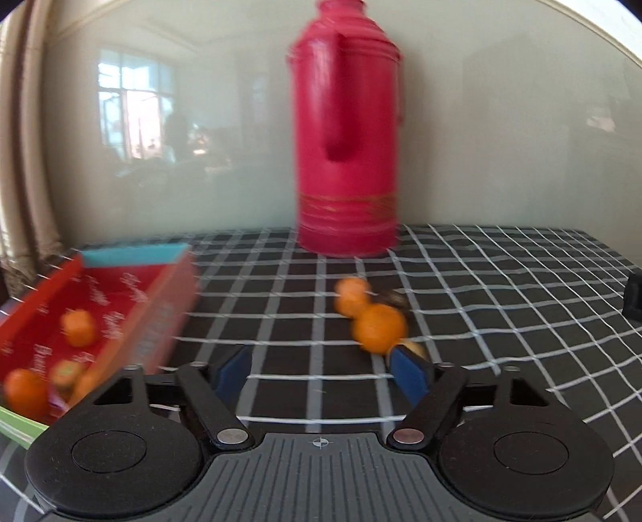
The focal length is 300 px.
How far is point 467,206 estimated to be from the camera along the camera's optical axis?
49.1 cm

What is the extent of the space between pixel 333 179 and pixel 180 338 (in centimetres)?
24.3

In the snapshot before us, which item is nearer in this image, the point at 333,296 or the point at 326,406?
the point at 326,406

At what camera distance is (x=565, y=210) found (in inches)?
18.94

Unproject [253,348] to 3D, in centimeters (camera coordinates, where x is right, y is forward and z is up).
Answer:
(-5.3, 23.2, -5.8)

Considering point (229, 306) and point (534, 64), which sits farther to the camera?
point (534, 64)

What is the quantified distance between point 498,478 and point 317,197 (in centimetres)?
35.4

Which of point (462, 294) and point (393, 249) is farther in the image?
point (393, 249)

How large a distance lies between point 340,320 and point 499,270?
22.8cm

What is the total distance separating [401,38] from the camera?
0.367 metres

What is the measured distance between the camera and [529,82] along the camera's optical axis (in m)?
0.374

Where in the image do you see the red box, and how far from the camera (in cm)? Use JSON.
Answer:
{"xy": [133, 289], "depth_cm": 30.3}

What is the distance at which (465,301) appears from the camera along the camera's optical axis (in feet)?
0.909

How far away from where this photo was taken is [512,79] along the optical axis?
37.7 centimetres

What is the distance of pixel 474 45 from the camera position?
35.7 cm

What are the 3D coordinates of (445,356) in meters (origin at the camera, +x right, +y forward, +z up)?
(0.097, 0.212, -0.062)

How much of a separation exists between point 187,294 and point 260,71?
37.7 centimetres

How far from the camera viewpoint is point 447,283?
0.312m
